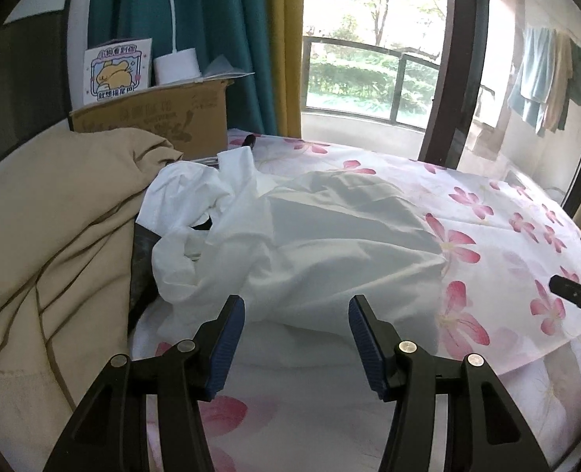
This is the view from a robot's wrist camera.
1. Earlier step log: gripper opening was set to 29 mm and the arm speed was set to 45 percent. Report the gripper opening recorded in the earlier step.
29 mm
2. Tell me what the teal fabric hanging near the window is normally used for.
It is a curtain, normally used to cover a window and block light.
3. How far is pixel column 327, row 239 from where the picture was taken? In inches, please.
6.5
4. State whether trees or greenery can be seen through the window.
Yes, greenery is visible outside through the glass.
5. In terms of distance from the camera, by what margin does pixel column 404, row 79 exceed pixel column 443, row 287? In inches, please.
48.2
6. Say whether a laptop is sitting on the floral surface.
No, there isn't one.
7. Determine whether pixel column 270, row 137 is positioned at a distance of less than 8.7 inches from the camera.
No
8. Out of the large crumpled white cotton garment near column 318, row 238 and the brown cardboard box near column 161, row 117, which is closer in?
large crumpled white cotton garment
